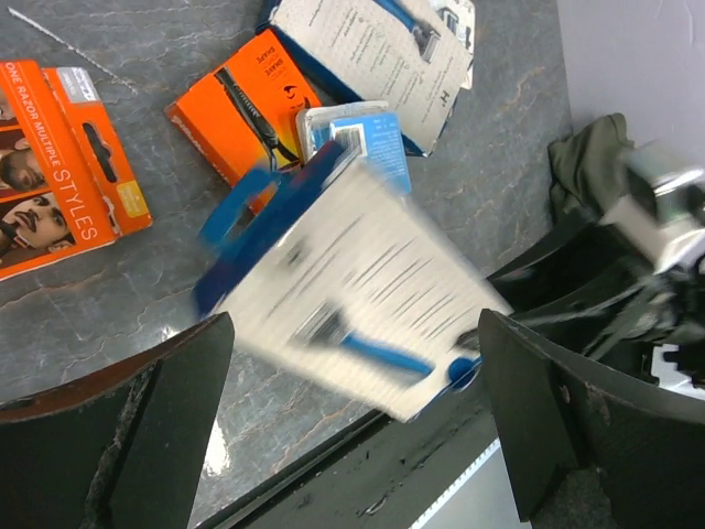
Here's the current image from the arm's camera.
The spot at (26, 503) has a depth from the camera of 61 millimetres.
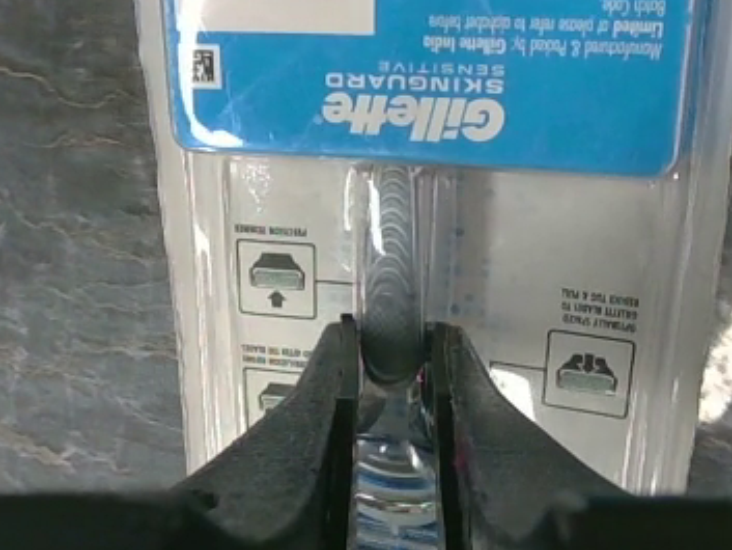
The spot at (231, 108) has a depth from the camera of 126 millimetres.
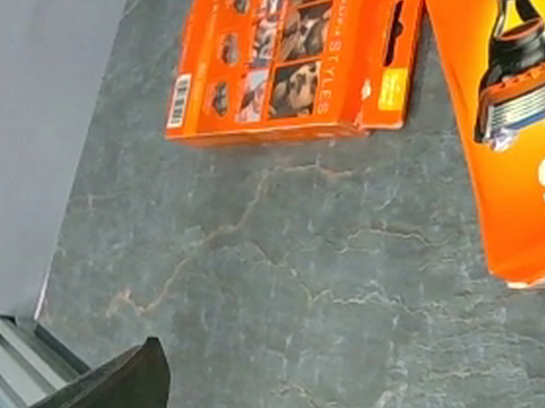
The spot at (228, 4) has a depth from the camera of 489 millimetres.
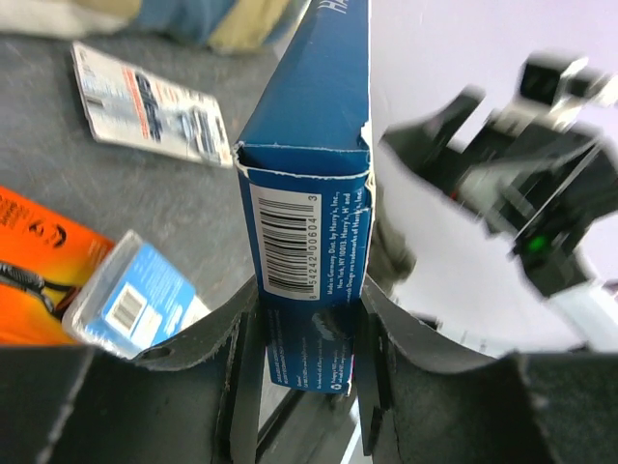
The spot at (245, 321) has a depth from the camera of 97 millimetres.
